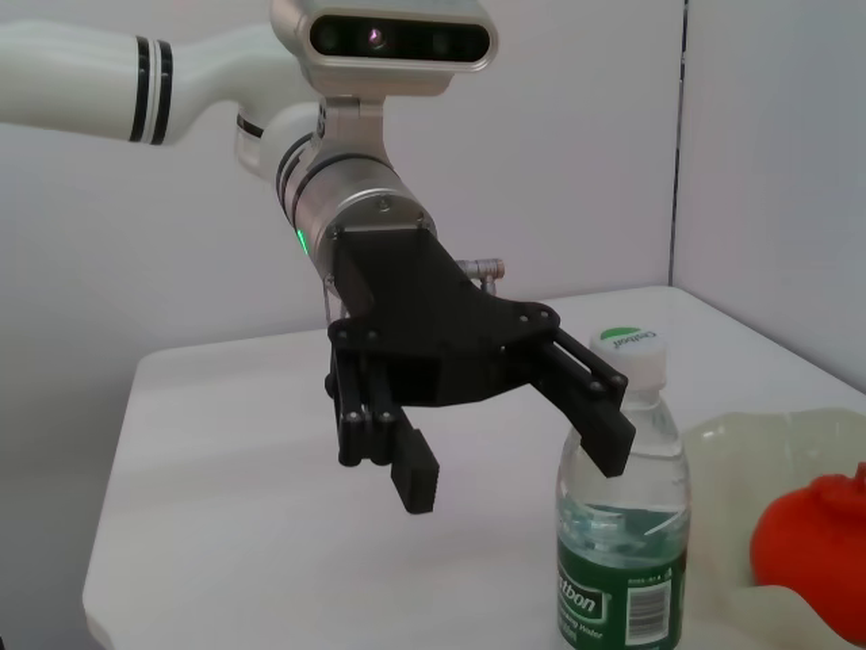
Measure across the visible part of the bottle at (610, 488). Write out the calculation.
Physical span ≈ 5.7 cm
Opposite edges: (556, 488), (688, 488)
Span in pixels = 688 - 556 = 132 px
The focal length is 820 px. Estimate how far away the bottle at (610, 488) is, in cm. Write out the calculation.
Depth = focal length · physical span / span in pixels = 820 · 5.7 / 132 = 35.4 cm
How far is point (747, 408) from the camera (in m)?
0.668
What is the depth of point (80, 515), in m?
0.908
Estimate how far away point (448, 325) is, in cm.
29.4
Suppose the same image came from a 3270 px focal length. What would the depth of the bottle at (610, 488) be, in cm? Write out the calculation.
Depth = focal length · physical span / span in pixels = 3270 · 5.7 / 132 = 141.2 cm
